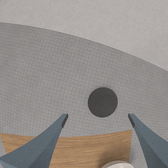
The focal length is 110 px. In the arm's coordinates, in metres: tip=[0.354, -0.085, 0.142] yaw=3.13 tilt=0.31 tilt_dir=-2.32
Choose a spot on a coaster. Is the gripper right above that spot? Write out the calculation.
Coaster: pixel (102, 102)
Spot straight below the gripper: (84, 97)
Offset right in the picture: about 0.056 m
Offset up in the picture: about -0.016 m
Picture right, in the arm's axes = (cos(yaw), sin(yaw)) = (cos(3.13), sin(3.13)) = (-1.000, 0.012)
Picture up, in the arm's axes = (-sin(yaw), cos(yaw)) = (-0.012, -1.000)
Move = offset right * picture right + offset up * picture up = 0.056 * (-1.000, 0.012) + (-0.016) * (-0.012, -1.000) = (-0.056, 0.017) m
Goal = tip + move = (0.354, -0.085) + (-0.056, 0.017) = (0.298, -0.068) m
Distance to move = sqrt((-0.056)^2 + 0.017^2) = 0.059 m
Lined up (within 0.02 m)? 0.059 >= 0.02, so no
